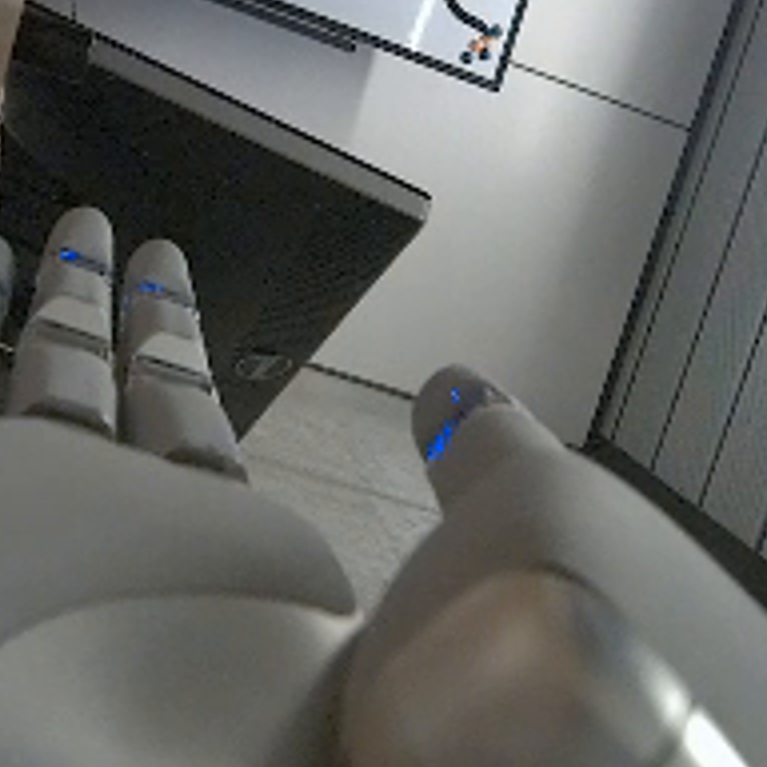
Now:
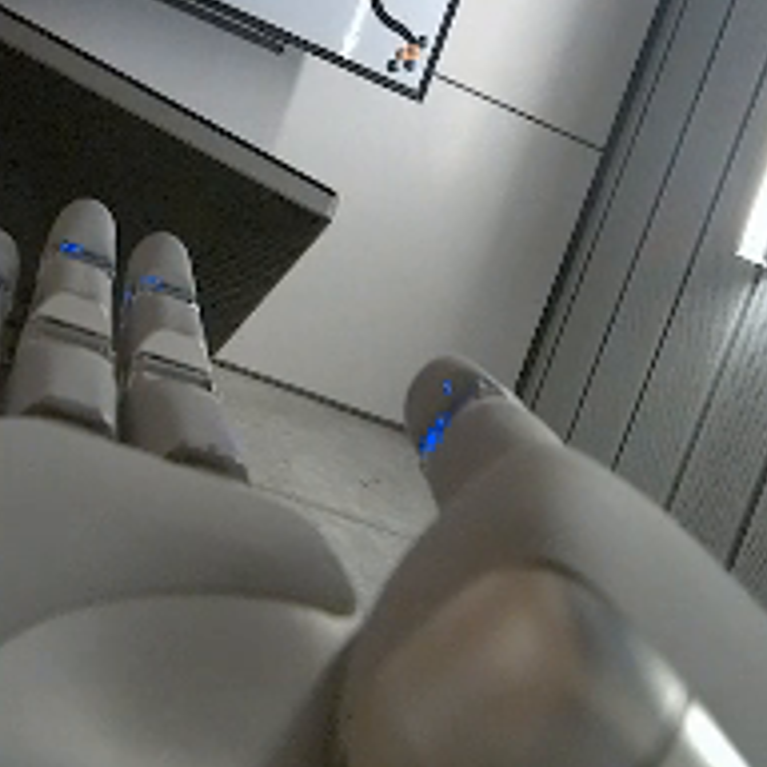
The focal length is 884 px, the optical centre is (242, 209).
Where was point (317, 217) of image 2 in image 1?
[406, 216]
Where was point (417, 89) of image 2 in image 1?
[494, 80]
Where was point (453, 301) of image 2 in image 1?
[539, 293]
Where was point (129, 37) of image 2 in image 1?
[202, 45]
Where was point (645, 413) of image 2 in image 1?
[746, 401]
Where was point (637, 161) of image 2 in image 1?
[726, 139]
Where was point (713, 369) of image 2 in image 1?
out of view
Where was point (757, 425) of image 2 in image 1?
out of view
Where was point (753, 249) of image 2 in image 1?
out of view
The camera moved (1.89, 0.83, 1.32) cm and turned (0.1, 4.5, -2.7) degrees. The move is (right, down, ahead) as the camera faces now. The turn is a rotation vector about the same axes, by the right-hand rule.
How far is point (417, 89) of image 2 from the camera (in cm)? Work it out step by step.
Same point in image 1: (494, 80)
Lens distortion: small, but non-square pixels can throw off triangulation
Depth by eye ≈ 223.3 cm
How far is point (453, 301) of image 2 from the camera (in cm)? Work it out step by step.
Same point in image 1: (539, 293)
Lens distortion: small
With the camera's turn undone = (539, 293) rotated by (-0.1, -4.5, 2.7) degrees = (459, 305)
Parallax in x = 459 − 453 = 6 px, too small to triangulate
Depth by eye ≈ 262.1 cm
